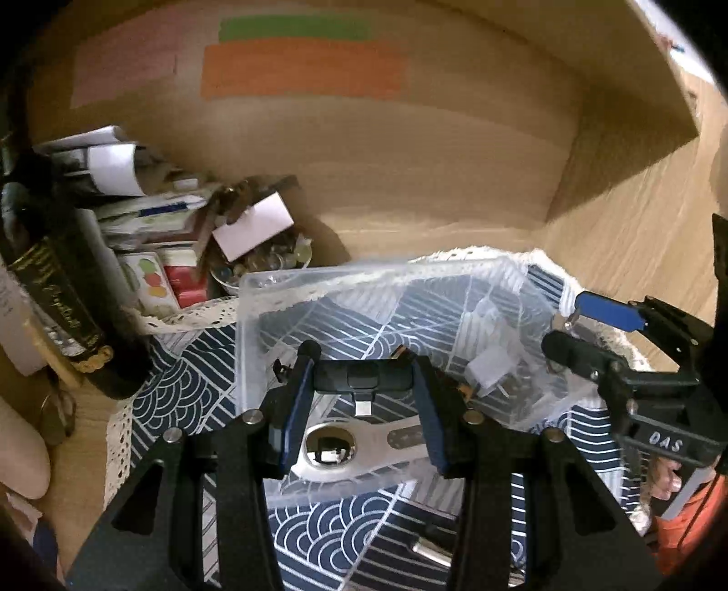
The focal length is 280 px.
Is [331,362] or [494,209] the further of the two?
[494,209]

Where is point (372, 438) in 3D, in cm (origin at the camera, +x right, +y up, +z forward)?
(0.6, -9.1, 16.0)

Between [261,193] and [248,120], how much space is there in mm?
87

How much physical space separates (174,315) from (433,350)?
0.249 metres

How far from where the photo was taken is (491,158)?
12.59 inches

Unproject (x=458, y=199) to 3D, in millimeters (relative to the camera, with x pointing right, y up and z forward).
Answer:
(132, 131, 355)

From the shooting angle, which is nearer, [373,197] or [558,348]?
[558,348]

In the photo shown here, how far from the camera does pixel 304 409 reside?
0.311 feet

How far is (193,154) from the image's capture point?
0.225m

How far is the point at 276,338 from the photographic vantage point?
242 mm

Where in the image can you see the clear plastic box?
(319,291)

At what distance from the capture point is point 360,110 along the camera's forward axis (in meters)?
0.248

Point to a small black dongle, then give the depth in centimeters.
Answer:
(362, 380), 11.5 centimeters

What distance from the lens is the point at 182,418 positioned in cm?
16.8

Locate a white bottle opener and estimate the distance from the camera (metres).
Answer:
[355,448], 0.149 metres

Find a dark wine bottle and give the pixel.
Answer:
[55,282]

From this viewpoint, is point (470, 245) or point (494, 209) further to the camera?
point (470, 245)

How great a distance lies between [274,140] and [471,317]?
289 millimetres

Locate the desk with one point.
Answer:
(614,237)

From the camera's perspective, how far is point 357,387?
0.375 ft

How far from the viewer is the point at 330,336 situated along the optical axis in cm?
25.7

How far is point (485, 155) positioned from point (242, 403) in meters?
0.380
